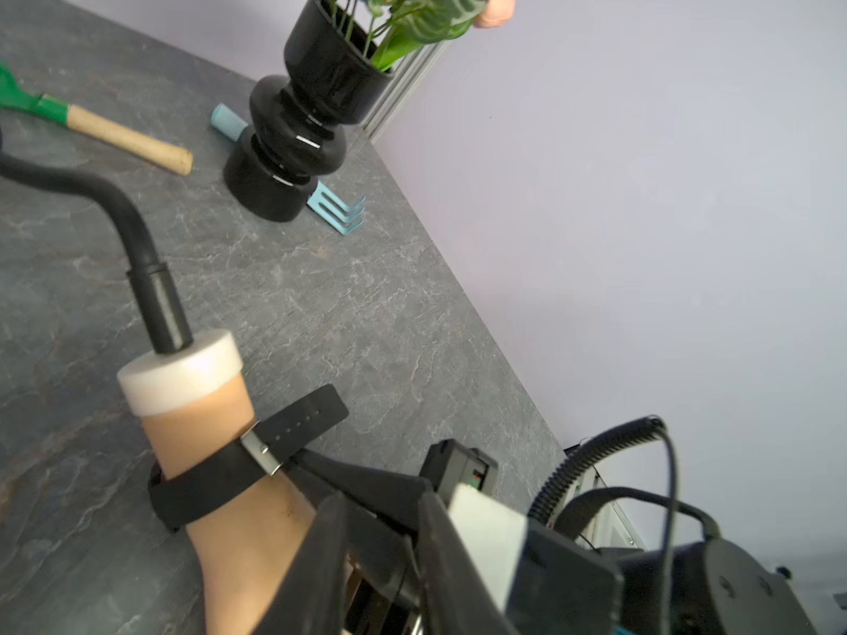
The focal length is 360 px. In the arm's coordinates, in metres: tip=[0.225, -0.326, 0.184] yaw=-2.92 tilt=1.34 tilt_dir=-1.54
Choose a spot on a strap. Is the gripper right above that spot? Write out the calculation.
Strap: at (187, 497)
Spot straight below the gripper: (173, 607)
Gap right in the picture ≈ -0.026 m (measured parallel to the ground, though from here the point appears right of the landing spot)
Gap up in the picture ≈ 0.025 m
Picture right, in the arm's axes = (cos(yaw), sin(yaw)) = (cos(-2.92), sin(-2.92)) = (-0.976, -0.220)
Picture up, in the arm's axes = (-sin(yaw), cos(yaw)) = (0.220, -0.976)
Move = gap right × picture right + gap up × picture up = -0.026 × (-0.976, -0.220) + 0.025 × (0.220, -0.976) = (0.031, -0.019) m
Goal = tip + move = (0.225, -0.326) + (0.031, -0.019) = (0.256, -0.345) m
Length of the move = √(0.031² + (-0.019)²) = 0.036 m
Lined up (within 0.02 m)? 0.036 ≥ 0.02, so no
